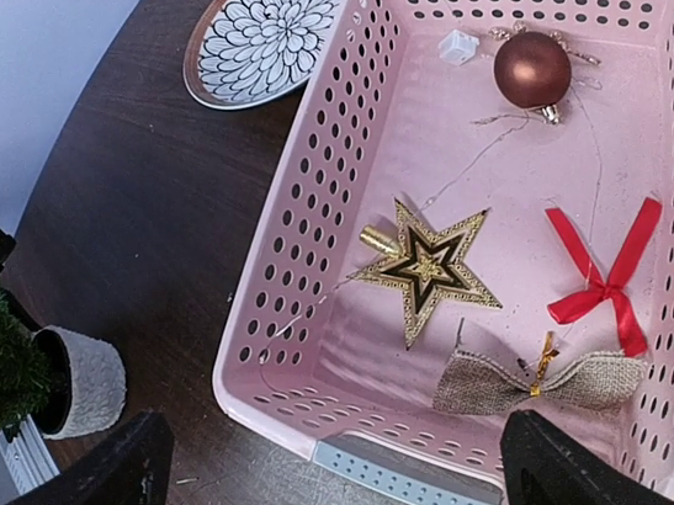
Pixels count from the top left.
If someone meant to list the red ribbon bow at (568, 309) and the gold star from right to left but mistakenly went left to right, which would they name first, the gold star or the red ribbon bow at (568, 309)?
the gold star
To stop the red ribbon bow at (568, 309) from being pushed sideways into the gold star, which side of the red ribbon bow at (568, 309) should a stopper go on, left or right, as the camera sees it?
left
